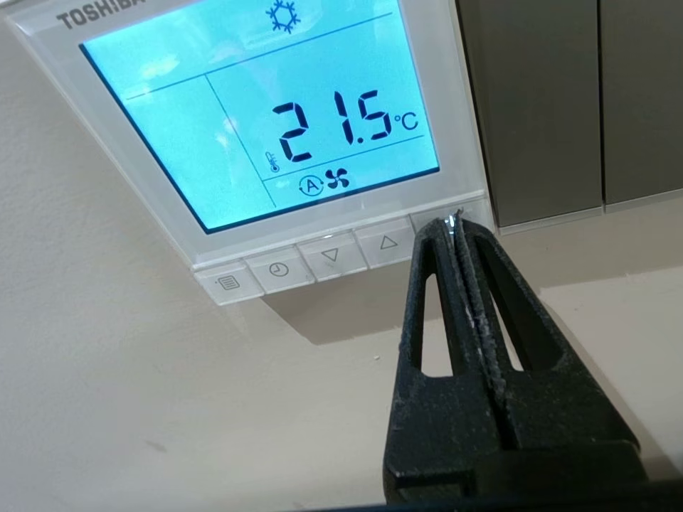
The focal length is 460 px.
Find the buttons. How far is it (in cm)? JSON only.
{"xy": [329, 254], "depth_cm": 12.1}
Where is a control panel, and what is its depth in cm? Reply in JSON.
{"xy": [458, 107], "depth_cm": 9.8}
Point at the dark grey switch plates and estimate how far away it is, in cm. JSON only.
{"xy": [654, 99], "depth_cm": 10.1}
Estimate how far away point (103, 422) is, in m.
0.191
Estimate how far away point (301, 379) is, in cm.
17.8
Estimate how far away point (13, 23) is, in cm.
8.2
